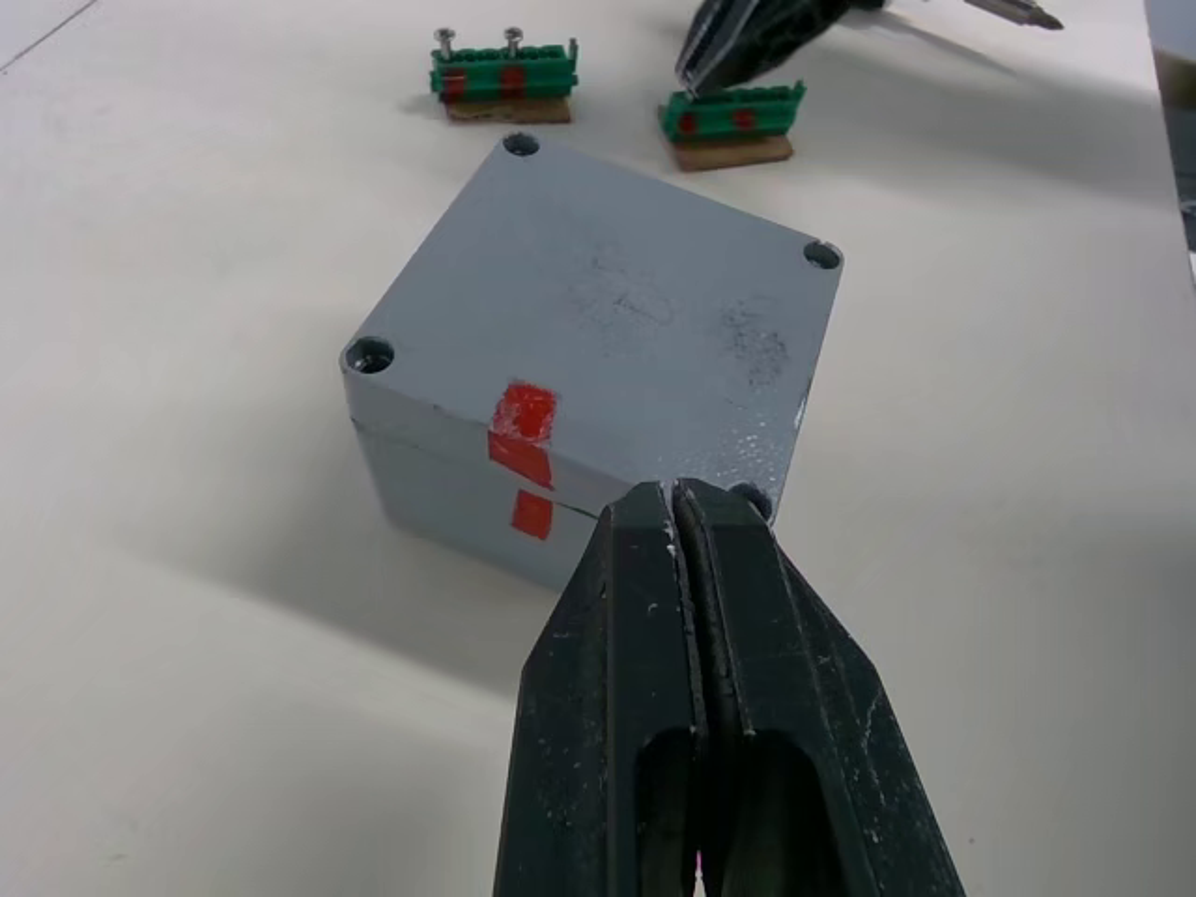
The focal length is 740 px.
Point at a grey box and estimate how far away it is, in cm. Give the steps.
Location: (580, 284)
Endpoints: (382, 300), (792, 453)
Span in the image = √((792 - 382)² + (453 - 300)²) = 438 px
Physical span ≈ 7.4 cm
Depth = focal length × physical span / span in the image = 740 × 7.4 / 438 = 12.5 cm
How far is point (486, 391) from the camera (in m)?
0.119
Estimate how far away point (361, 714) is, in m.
0.140
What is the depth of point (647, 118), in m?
0.252
